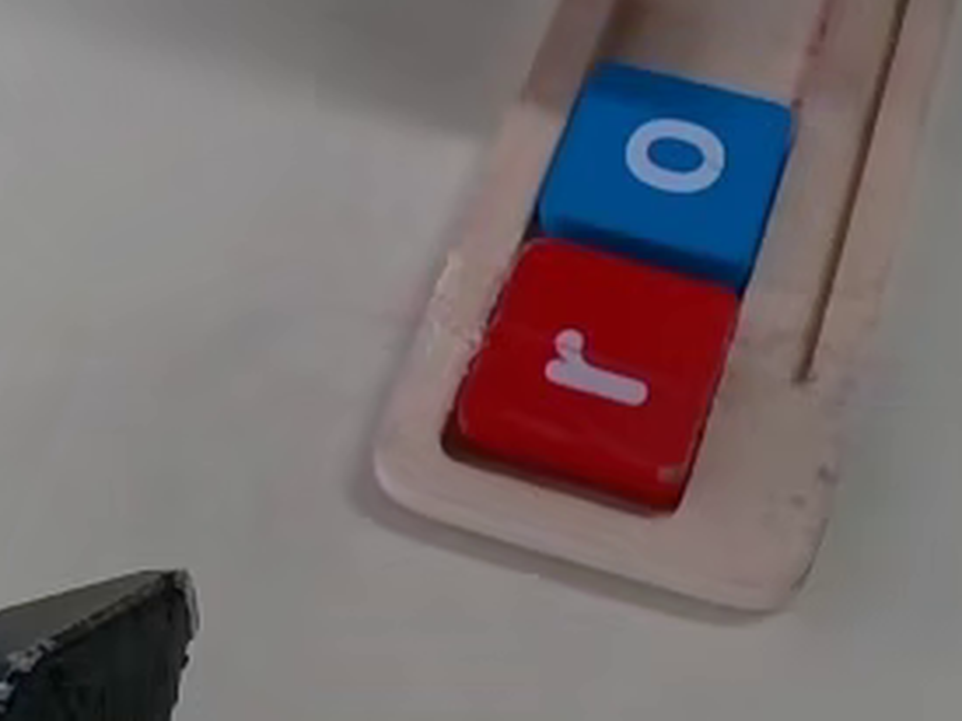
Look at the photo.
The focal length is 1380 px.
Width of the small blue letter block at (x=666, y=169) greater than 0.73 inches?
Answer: Yes
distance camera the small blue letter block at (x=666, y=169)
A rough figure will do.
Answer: 8 inches
